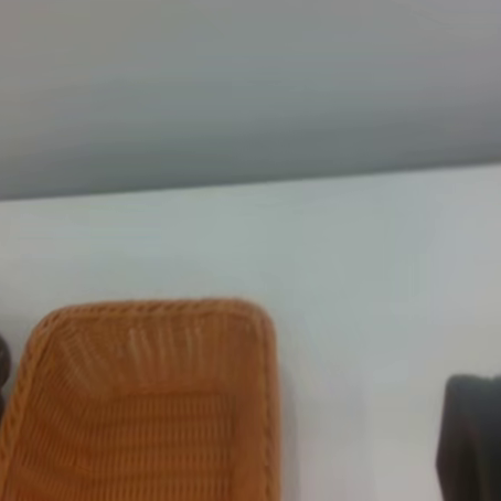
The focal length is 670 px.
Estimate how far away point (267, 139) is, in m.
0.803
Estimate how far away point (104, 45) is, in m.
0.704
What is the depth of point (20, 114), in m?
0.775
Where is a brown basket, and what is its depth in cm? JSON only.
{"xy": [141, 401], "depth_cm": 58.3}
